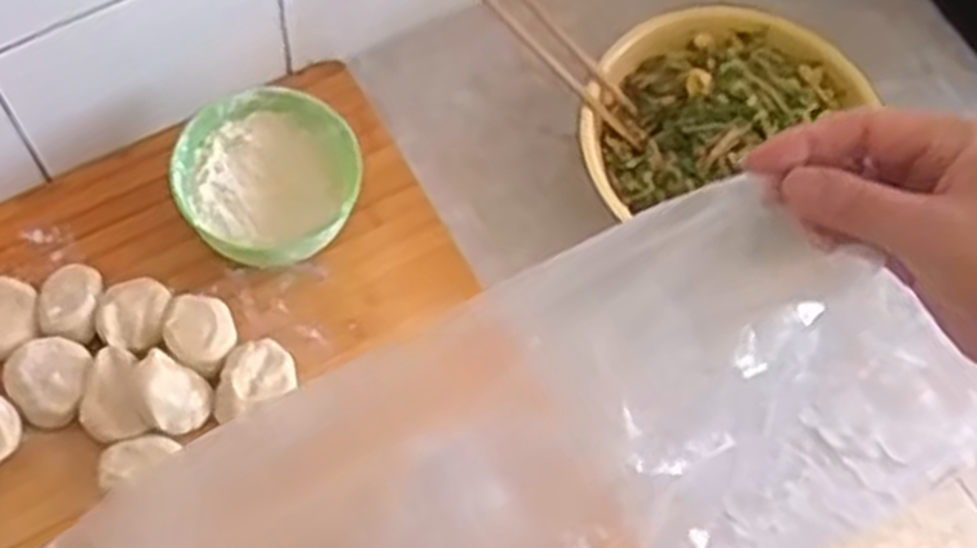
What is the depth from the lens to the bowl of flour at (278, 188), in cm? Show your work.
Edge pixels: (168, 177), (363, 177)
Physical size across the view ≈ 13.7 cm
Size in pixels = 363 − 168 = 195 px
Focal length ≈ 1050 px
Distance = focal length × physical size / size in pixels = 1050 × 13.7 / 195 = 73.8 cm
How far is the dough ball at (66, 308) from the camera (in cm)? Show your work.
Edge pixels: (77, 263), (77, 343)
Physical size across the view ≈ 5.6 cm
Size in pixels = 343 − 263 = 80 px
Distance = focal length × physical size / size in pixels = 1050 × 5.6 / 80 = 73.5 cm
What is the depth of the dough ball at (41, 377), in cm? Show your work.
Edge pixels: (47, 336), (47, 430)
Physical size across the view ≈ 6.3 cm
Size in pixels = 430 − 336 = 94 px
Distance = focal length × physical size / size in pixels = 1050 × 6.3 / 94 = 70.4 cm
